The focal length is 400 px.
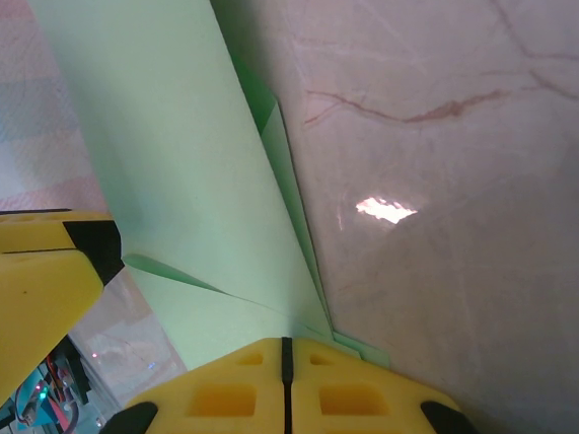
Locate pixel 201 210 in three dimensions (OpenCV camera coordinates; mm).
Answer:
(-23, -2, 102)

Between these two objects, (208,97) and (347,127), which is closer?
(347,127)

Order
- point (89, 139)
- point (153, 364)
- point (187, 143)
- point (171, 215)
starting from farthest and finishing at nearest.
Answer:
point (153, 364)
point (89, 139)
point (171, 215)
point (187, 143)

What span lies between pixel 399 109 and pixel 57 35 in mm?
125

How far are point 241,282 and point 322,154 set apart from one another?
0.046m

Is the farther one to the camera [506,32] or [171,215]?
[171,215]

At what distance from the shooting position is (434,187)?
0.056 metres

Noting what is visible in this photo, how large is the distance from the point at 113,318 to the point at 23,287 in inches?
4.91

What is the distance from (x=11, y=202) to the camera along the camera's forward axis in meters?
0.332

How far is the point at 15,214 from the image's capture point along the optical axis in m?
0.155

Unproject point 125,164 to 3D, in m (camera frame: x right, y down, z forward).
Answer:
(-0.053, -0.017, 0.126)

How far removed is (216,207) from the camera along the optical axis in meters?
0.096

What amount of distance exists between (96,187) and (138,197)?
1.59 inches

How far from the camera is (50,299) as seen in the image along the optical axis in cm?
10.4

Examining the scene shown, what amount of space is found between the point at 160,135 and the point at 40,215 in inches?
3.31

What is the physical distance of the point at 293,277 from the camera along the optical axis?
8.5 cm

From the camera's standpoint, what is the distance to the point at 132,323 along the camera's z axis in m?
0.191

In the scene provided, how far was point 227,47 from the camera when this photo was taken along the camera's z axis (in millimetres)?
75

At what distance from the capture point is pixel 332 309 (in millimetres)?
81

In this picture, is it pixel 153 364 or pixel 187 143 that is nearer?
pixel 187 143

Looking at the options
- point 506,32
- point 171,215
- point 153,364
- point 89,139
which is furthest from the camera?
point 153,364

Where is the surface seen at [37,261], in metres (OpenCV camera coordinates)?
(-0.067, 0.012, 0.104)

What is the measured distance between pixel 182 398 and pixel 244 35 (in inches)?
2.46
